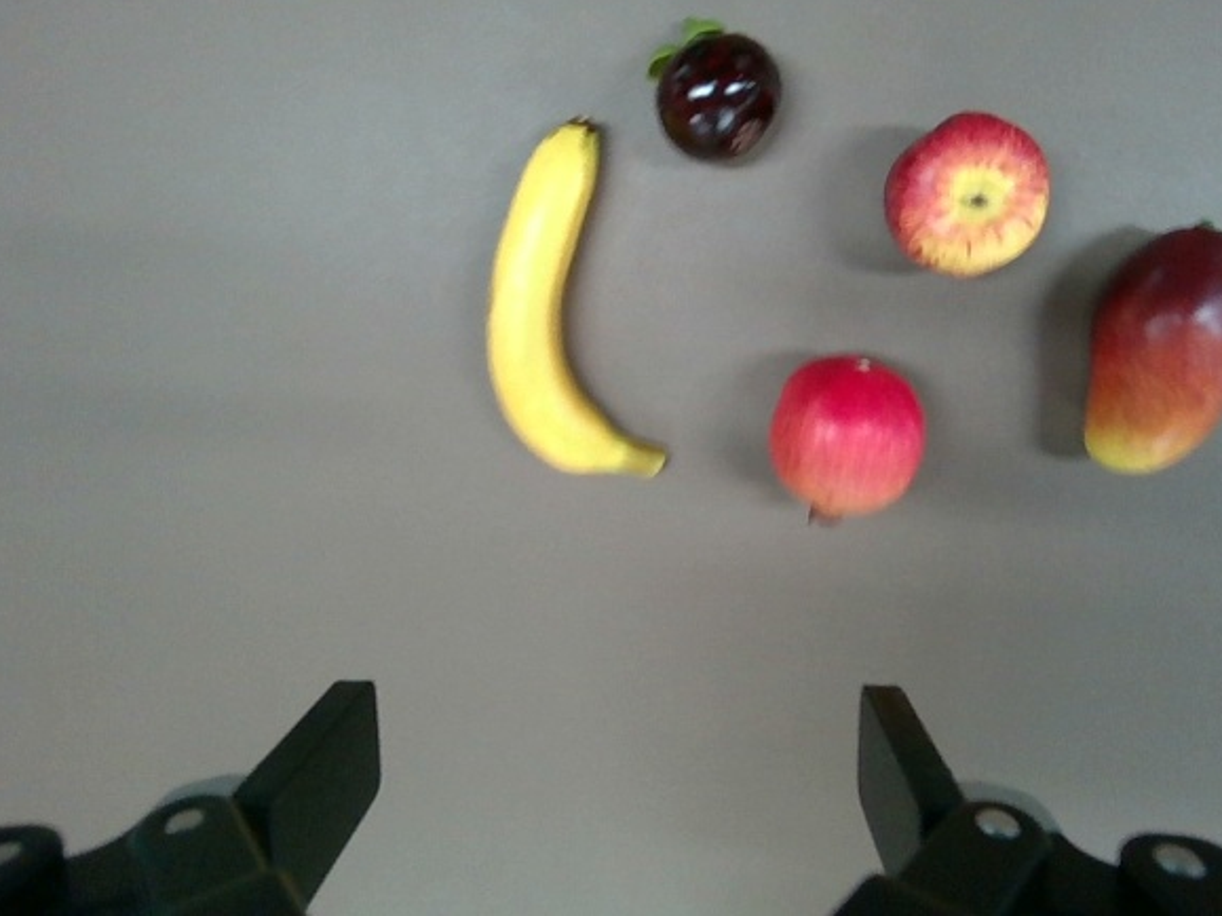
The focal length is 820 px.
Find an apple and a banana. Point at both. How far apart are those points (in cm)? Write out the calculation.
Apple: pixel (965, 193), depth ≈ 36.3 cm
Banana: pixel (547, 408), depth ≈ 43.7 cm
Gap across the image ≈ 21.9 cm
Depth gap = 43.7 - 36.3 = 7.4 cm
Distance = √(gap across the image² + depth gap²) = √(21.9² + 7.4²) = 23.1 cm
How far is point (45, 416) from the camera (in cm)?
50.6
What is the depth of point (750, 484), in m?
0.47
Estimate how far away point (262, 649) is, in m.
0.53
